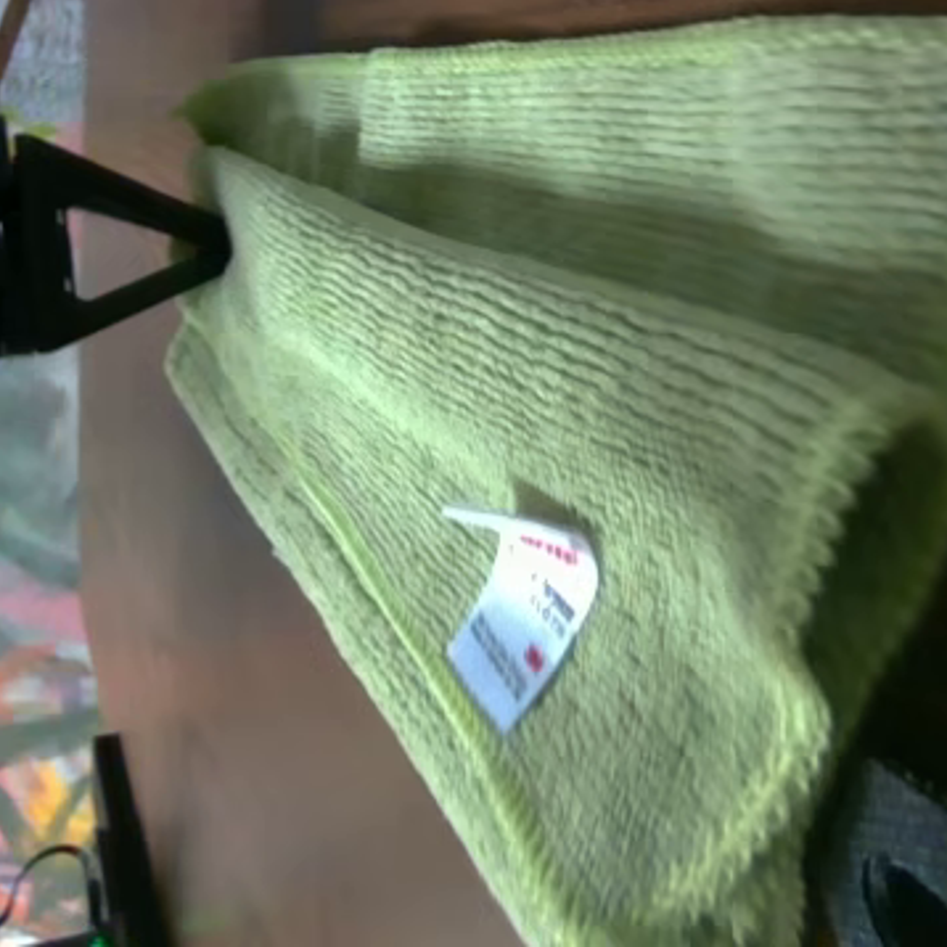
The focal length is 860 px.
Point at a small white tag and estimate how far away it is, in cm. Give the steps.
Location: (509, 646)
Opposite edges: (519, 519), (526, 710)
Size in pixels = √((526 - 519)² + (710 - 519)²) = 191 px
Physical size ≈ 2.9 cm
Distance = focal length × physical size / size in pixels = 860 × 2.9 / 191 = 13.1 cm
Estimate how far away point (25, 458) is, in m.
1.222
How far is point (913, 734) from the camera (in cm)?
8.5
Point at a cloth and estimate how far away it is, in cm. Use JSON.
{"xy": [601, 308], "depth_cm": 10.8}
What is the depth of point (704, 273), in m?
0.108
